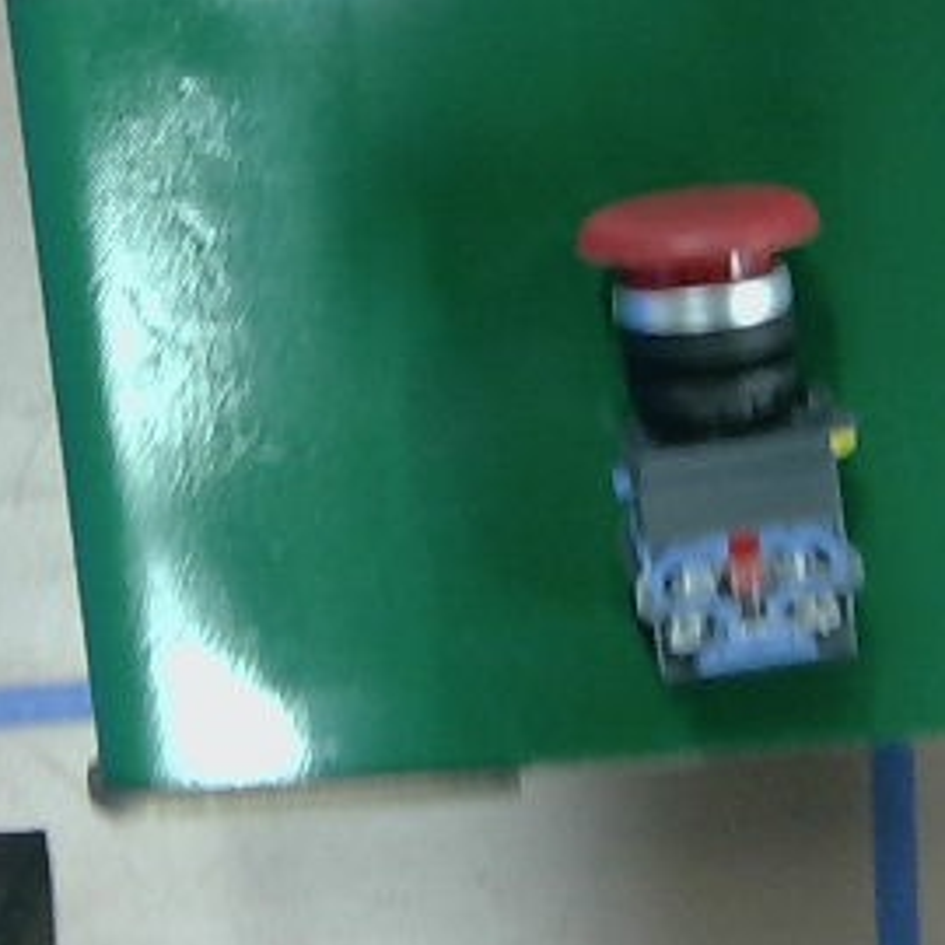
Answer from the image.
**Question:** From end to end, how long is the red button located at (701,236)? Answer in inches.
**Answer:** 1.6 inches.

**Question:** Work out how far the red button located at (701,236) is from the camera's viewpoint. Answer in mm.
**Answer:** 270 millimeters.

